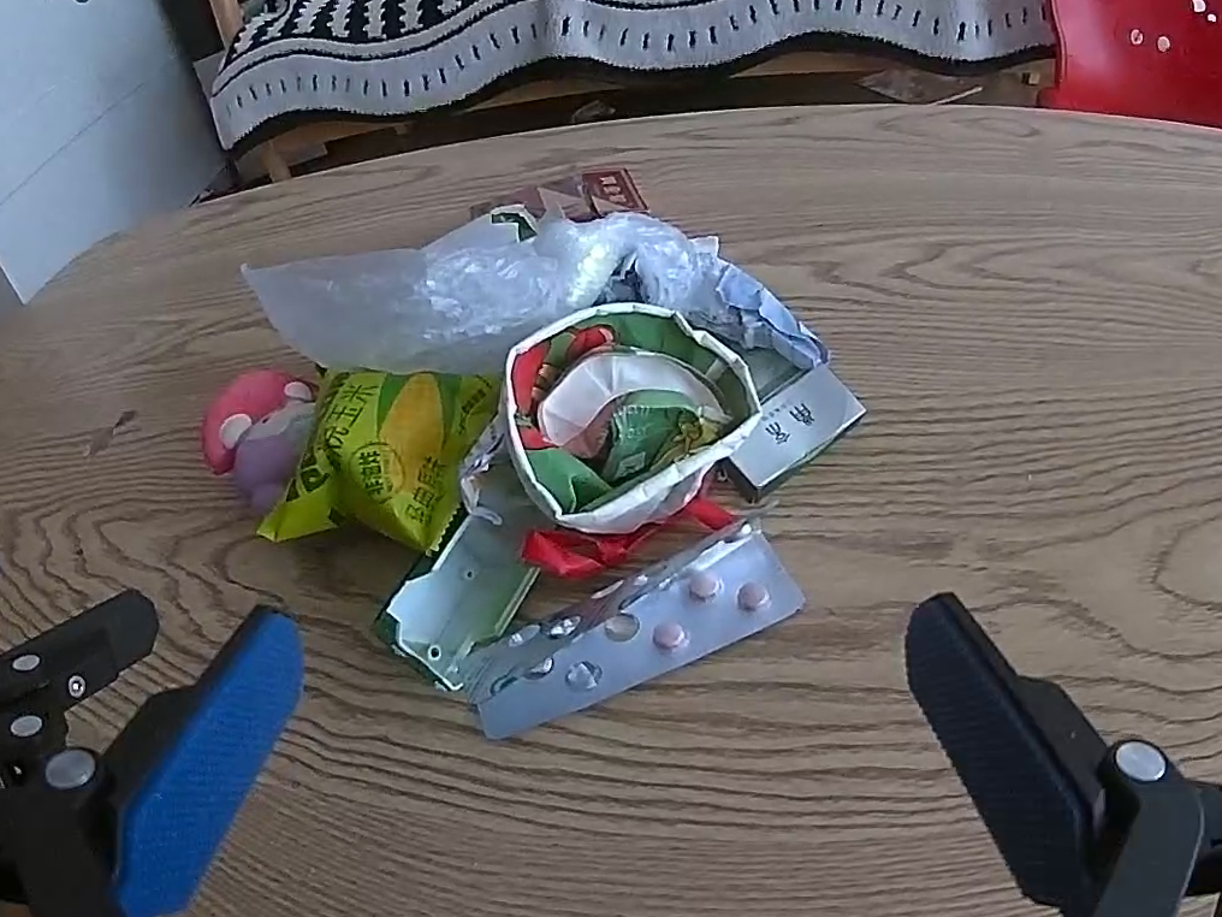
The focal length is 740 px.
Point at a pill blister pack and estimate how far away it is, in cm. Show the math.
Position in the image: (718, 591)
Opposite edges: (607, 585), (651, 679)
Size in the image = sqrt((651 - 607)**2 + (679 - 585)**2) = 104 px
Physical size ~ 3.2 cm
Depth = focal length * physical size / size in the image = 740 * 3.2 / 104 = 22.8 cm
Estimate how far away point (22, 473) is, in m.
0.354
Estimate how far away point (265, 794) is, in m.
0.203
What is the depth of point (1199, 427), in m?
0.233
